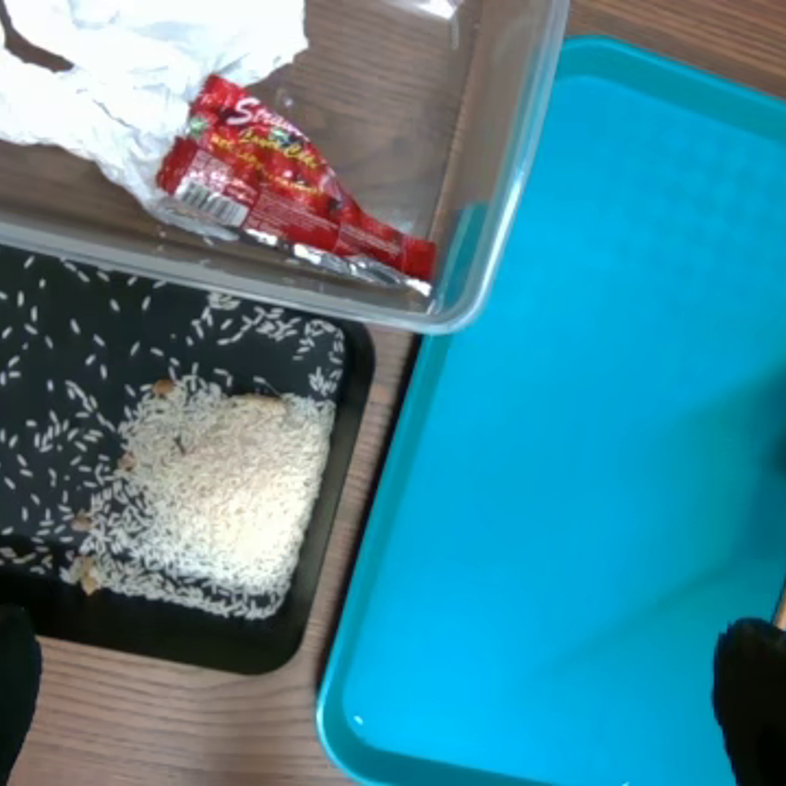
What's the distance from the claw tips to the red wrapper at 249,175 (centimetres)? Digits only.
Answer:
27.2
